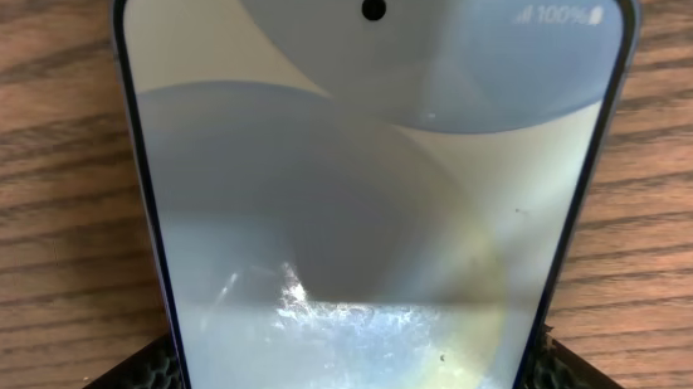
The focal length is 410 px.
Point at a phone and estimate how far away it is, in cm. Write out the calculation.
Pixel: (372, 210)
Opposite edges: (147, 210), (579, 210)
Size in pixels = 579 - 147 = 432 px
True size ~ 7.2 cm
Depth = focal length * true size / size in pixels = 410 * 7.2 / 432 = 6.8 cm
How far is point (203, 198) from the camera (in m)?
0.07
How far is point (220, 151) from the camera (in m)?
0.06
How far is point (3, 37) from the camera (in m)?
0.07
